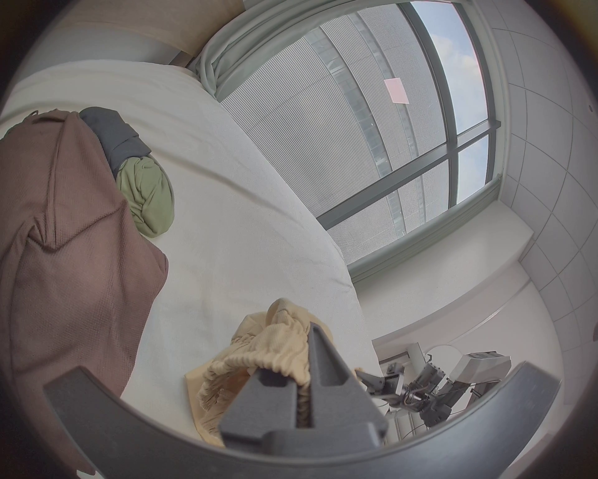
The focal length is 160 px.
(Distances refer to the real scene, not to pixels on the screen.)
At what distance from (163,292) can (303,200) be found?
4.404 feet

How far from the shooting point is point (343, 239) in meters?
1.647

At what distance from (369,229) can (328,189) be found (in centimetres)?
65.7

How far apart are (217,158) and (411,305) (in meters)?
2.188

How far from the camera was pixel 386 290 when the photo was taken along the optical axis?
71.29 inches

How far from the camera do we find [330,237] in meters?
1.531

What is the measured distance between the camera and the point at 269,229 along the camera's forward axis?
0.527 m

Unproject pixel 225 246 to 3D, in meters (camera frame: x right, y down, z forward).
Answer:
(-0.151, 0.014, 0.319)

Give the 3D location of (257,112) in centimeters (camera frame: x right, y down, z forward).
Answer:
(-28.9, -89.3, 93.4)

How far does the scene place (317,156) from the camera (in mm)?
1186

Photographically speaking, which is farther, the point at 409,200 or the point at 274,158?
the point at 409,200

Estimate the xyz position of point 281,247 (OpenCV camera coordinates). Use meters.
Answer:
(-0.057, 0.025, 0.535)

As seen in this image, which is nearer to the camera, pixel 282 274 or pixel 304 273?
pixel 282 274

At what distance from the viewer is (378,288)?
187.6cm

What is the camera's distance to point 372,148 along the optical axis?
1.184 m

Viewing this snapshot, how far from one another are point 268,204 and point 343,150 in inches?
36.55

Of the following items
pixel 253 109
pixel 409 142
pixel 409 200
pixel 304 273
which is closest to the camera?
pixel 304 273

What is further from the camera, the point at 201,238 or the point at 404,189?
the point at 404,189

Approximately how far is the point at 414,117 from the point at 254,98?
1.310 meters

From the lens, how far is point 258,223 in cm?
48.0

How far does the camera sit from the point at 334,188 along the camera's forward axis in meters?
1.380

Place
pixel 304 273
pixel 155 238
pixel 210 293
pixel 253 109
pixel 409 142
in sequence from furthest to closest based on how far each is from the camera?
pixel 409 142 → pixel 253 109 → pixel 304 273 → pixel 210 293 → pixel 155 238

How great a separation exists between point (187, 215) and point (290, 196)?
2.589ft
